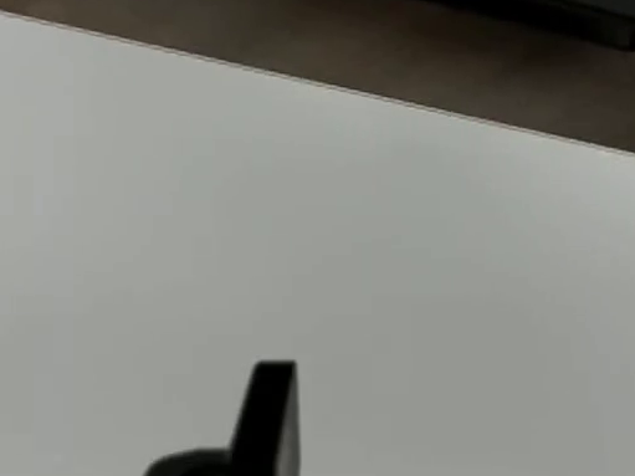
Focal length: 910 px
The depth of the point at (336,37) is 136 cm.
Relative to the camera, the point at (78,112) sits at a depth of 57 cm.
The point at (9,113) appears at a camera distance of 57 cm.
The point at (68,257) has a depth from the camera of 59 cm.
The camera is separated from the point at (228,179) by 57 cm.
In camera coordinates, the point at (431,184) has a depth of 55 cm.
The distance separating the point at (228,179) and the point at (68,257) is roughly 11 cm.
